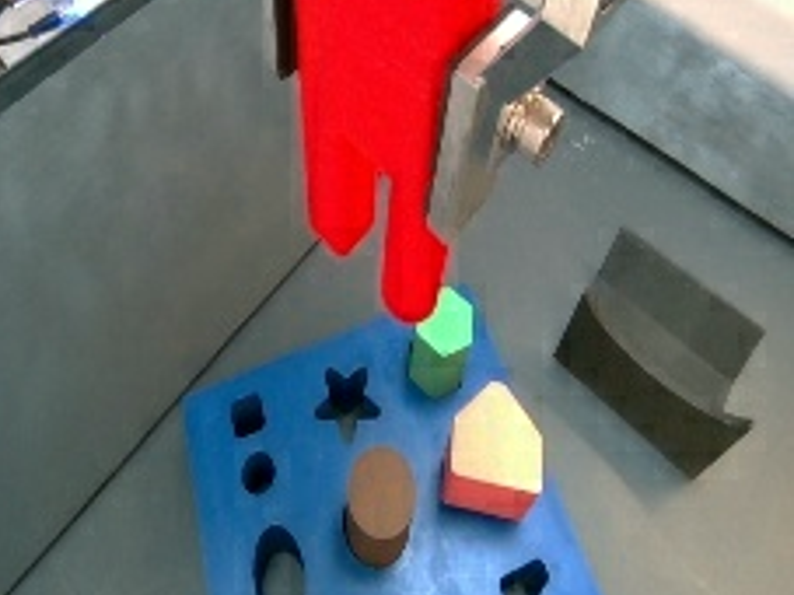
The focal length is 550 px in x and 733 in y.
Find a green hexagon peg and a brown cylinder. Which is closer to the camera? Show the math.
Green hexagon peg: at (438, 341), depth ~ 35.7 cm
Brown cylinder: at (376, 505), depth ~ 31.1 cm
Compare the depths: 31.1 < 35.7
Answer: brown cylinder
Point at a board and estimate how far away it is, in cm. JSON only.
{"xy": [274, 446], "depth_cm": 37.9}
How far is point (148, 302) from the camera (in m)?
0.430
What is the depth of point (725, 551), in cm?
39.0
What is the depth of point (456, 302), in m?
0.370
